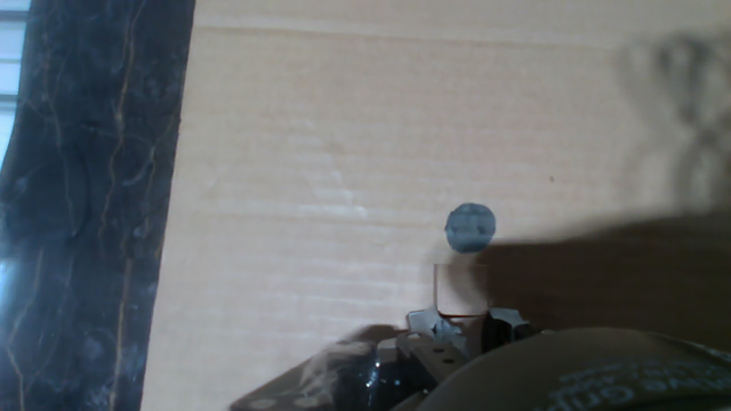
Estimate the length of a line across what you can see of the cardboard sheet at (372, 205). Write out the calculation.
True span: about 22.4 cm
Endpoints: (170, 205), (679, 205)
Span in pixels = 679 - 170 = 509 px
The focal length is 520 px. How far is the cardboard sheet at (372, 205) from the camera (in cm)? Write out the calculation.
Depth = focal length * true span / span in pixels = 520 * 22.4 / 509 = 22.9 cm
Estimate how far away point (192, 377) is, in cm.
21.9
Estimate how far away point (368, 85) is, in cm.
23.9
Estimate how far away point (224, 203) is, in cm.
23.2
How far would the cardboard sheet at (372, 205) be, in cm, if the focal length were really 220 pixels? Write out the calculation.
Depth = focal length * true span / span in pixels = 220 * 22.4 / 509 = 9.7 cm
